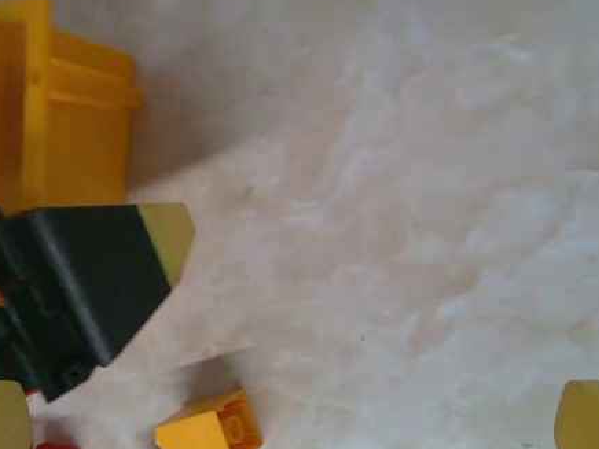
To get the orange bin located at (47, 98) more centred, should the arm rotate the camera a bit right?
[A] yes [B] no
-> B
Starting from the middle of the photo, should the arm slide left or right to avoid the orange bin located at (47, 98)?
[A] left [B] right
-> B
